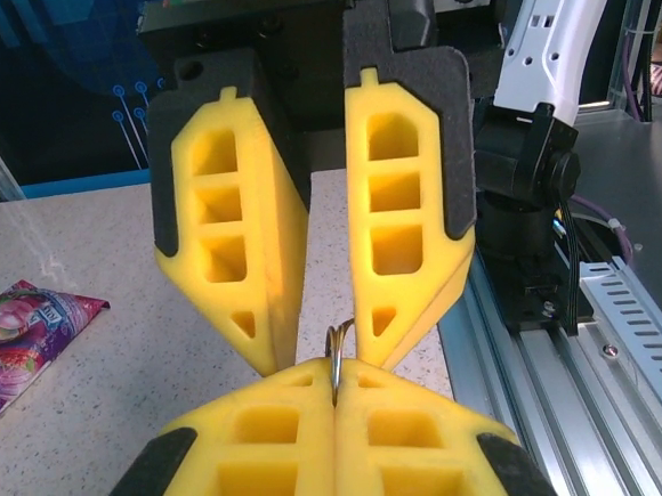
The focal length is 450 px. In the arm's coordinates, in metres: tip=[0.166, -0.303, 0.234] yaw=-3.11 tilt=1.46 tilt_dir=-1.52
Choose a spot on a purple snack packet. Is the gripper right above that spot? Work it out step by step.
Purple snack packet: pixel (26, 325)
Going straight down, the gripper lands: below the image
Gap right in the image ≈ -0.327 m
Gap up in the image ≈ 0.229 m
Image right, in the arm's axes = (cos(yaw), sin(yaw)) = (cos(-3.11), sin(-3.11)) = (-1.000, -0.032)
Image up, in the arm's axes = (-sin(yaw), cos(yaw)) = (0.032, -1.000)
Move = gap right × image right + gap up × image up = -0.327 × (-1.000, -0.032) + 0.229 × (0.032, -1.000) = (0.334, -0.219) m
New position = tip + move = (0.166, -0.303) + (0.334, -0.219) = (0.500, -0.522) m
Distance to move = √(0.334² + (-0.219)²) = 0.399 m
Lined up (within 0.02 m)? 0.399 ≥ 0.02, so no
